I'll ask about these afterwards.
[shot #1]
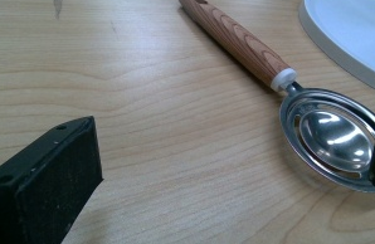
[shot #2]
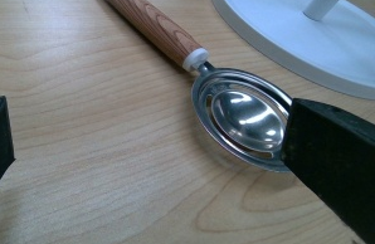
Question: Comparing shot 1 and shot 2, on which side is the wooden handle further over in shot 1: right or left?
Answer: right

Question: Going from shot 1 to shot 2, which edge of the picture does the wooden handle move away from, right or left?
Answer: right

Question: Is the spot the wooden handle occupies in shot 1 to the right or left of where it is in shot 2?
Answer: right

